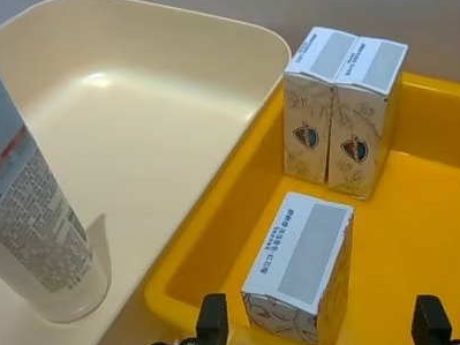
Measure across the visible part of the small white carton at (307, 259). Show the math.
Actual size ≈ 6.6 cm
Edge pixels: (281, 335), (328, 202)
Size in pixels = √((328 - 281)² + (335 - 202)²) = 141 px
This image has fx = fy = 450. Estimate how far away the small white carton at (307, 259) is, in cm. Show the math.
Depth = focal length × actual size / size in pixels = 450 × 6.6 / 141 = 21.1 cm
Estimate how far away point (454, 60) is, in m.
0.332
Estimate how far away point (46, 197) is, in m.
0.241
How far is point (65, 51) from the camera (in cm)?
42.9
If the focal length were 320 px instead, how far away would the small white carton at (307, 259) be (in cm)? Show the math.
Depth = focal length × actual size / size in pixels = 320 × 6.6 / 141 = 15.0 cm
